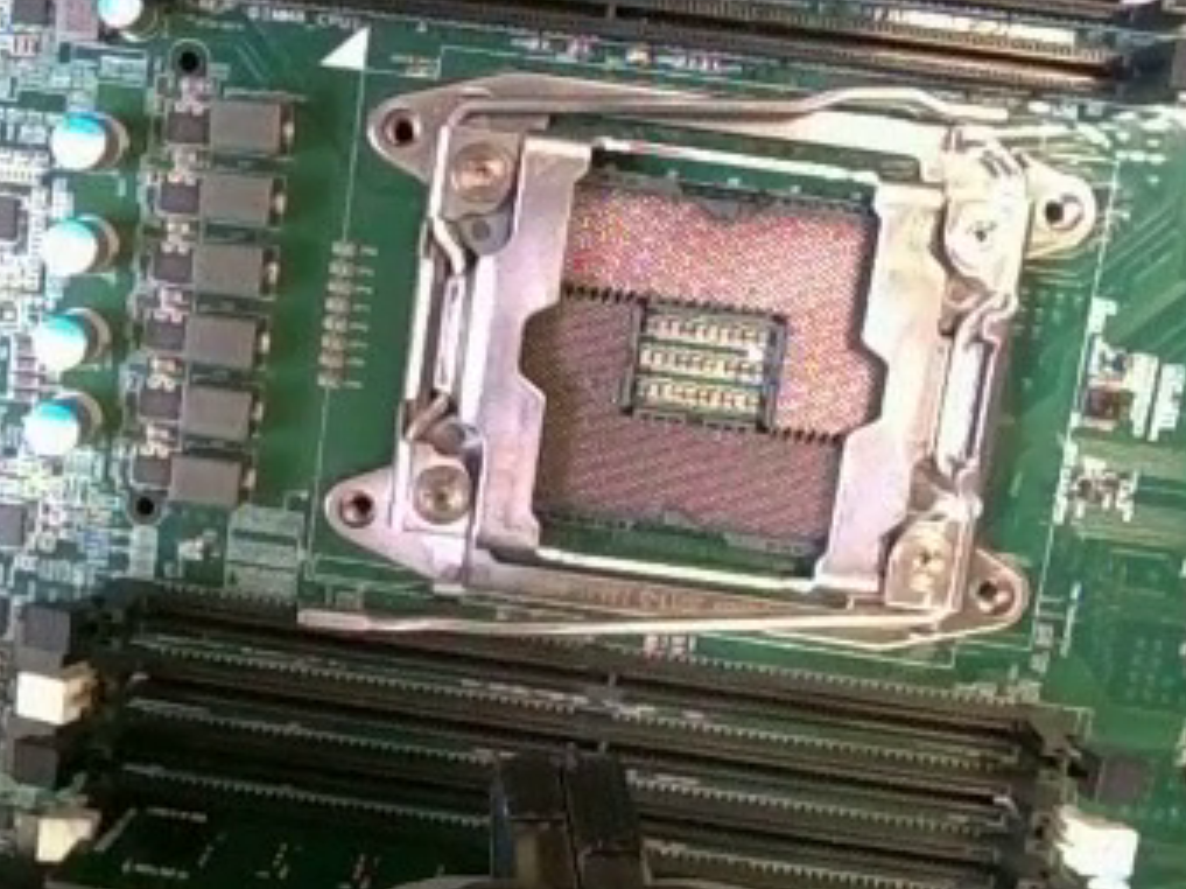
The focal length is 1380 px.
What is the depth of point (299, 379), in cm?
20.3
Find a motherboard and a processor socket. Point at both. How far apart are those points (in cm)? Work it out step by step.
Motherboard: at (830, 271), depth ≈ 19.4 cm
Processor socket: at (708, 358), depth ≈ 19.7 cm
Gap across the image ≈ 2.1 cm
Depth gap = 19.7 − 19.4 = 0.3 cm
Total distance = √(gap across the image² + depth gap²) = √(2.1² + 0.3²) = 2.1 cm
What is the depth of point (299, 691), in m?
0.205
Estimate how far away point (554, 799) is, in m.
0.139
